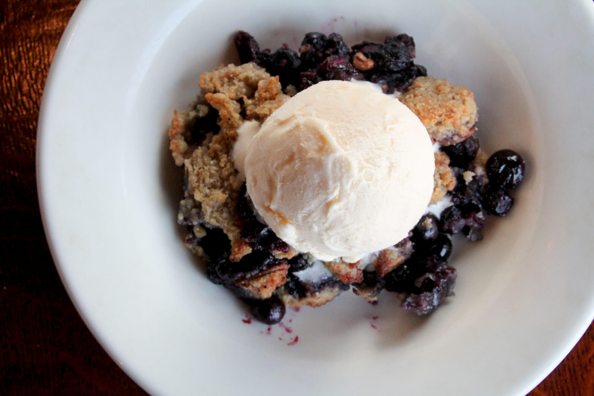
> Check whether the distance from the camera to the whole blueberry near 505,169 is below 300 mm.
yep
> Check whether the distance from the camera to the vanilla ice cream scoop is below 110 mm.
nope
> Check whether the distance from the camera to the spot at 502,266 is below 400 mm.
yep
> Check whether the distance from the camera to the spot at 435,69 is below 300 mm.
yep
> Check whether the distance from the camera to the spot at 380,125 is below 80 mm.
nope
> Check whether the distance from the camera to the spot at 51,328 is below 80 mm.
nope
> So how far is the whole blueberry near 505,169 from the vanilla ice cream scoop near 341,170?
~69 mm
